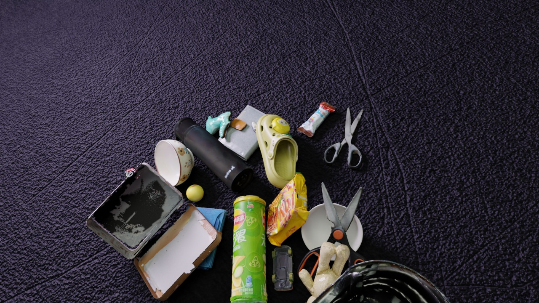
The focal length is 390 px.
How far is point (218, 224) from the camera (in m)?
0.829
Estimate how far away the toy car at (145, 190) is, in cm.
93.8
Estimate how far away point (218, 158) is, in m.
0.909
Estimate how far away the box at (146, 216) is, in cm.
83.1
